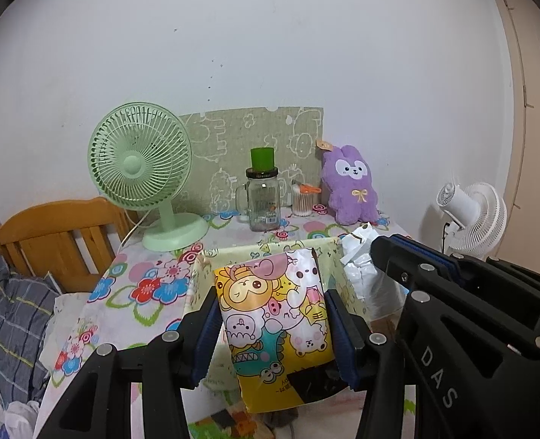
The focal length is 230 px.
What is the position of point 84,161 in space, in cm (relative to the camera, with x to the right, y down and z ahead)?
(-56.1, -18.5, 52.4)

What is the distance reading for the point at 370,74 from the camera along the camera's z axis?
53.6 cm

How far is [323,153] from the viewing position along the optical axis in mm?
611

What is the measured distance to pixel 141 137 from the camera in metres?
0.342

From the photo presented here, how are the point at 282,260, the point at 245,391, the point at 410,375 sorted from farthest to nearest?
the point at 282,260 > the point at 245,391 > the point at 410,375

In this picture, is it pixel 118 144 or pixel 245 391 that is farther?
pixel 118 144

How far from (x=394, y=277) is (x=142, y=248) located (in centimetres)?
53.9

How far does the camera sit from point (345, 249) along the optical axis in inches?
5.43

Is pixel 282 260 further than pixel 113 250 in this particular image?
No

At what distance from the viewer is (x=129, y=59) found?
43.4cm

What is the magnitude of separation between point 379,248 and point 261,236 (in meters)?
0.413

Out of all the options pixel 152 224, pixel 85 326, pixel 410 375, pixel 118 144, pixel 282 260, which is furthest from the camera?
pixel 152 224

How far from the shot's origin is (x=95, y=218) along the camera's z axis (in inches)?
22.41

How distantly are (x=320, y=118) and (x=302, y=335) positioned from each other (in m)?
0.607

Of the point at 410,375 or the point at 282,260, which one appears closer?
the point at 410,375

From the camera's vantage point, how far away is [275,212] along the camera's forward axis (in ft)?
1.718

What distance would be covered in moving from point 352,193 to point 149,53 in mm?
654

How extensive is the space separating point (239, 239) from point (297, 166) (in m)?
0.268

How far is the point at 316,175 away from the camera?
0.653 meters

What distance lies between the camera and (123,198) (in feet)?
1.268

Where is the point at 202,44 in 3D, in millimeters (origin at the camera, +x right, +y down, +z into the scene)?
(-175, -455, 456)

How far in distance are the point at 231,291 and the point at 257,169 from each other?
420 millimetres

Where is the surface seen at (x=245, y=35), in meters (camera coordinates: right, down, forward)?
(-0.065, -0.477, 0.461)
